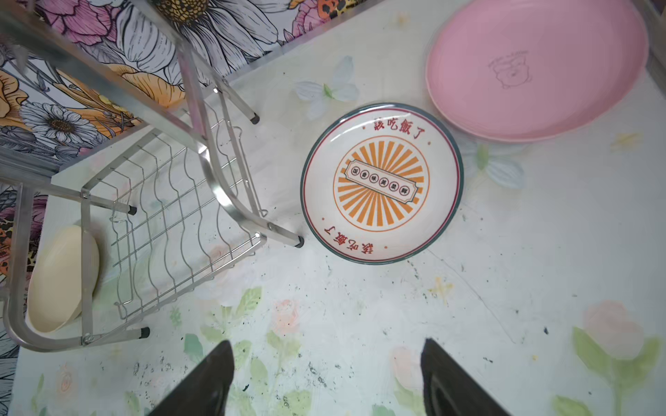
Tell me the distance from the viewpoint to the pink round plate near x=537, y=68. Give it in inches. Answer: 10.9
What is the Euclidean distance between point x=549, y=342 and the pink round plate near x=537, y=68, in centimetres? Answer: 28.4
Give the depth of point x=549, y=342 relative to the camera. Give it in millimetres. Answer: 222
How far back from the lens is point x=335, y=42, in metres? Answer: 0.391
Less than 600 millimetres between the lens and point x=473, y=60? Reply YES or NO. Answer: YES.
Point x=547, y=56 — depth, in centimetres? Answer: 27.5
